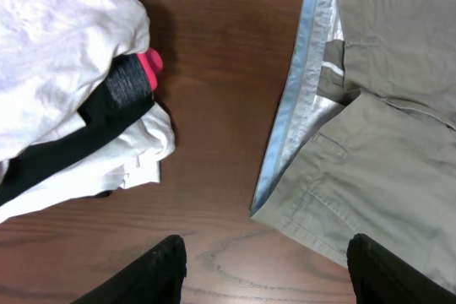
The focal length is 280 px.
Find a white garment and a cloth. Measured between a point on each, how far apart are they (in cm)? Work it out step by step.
White garment: pixel (122, 165), depth ~ 29.4 cm
Cloth: pixel (118, 102), depth ~ 26.2 cm
Offset in the image plane ~ 6.4 cm
Depth offset = 29.4 - 26.2 = 3.2 cm
Straight-line distance = sqrt(offset in the image plane**2 + depth offset**2) = sqrt(6.4**2 + 3.2**2) = 7.2 cm
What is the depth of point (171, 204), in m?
0.330
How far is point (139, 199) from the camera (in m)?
0.326
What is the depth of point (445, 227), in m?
0.367
